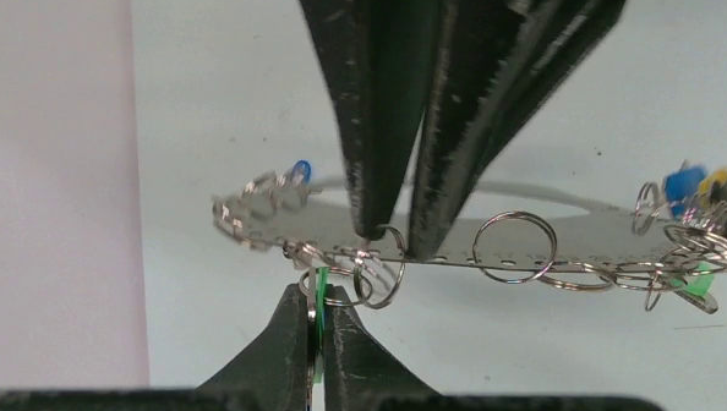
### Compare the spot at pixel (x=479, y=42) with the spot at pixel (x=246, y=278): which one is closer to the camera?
the spot at pixel (x=479, y=42)

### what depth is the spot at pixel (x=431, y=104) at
10.7 cm

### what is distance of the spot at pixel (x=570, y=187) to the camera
38.3 cm

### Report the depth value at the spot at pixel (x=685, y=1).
33.5 cm

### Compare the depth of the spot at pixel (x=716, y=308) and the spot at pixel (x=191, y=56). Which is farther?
the spot at pixel (x=191, y=56)

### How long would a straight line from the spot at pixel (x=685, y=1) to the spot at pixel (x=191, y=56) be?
48.3 cm

